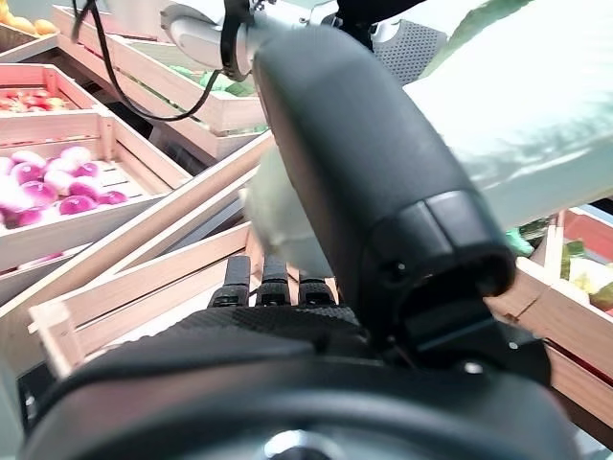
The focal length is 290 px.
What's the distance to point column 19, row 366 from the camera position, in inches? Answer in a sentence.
From the lens, point column 19, row 366 is about 17 in away.
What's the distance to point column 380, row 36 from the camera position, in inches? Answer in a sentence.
From the lens, point column 380, row 36 is about 9 in away.
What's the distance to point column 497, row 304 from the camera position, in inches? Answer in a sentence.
From the lens, point column 497, row 304 is about 15 in away.
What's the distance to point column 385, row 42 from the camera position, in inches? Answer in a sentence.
From the lens, point column 385, row 42 is about 9 in away.
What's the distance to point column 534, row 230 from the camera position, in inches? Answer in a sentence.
From the lens, point column 534, row 230 is about 17 in away.
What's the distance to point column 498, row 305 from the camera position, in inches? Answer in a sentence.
From the lens, point column 498, row 305 is about 15 in away.
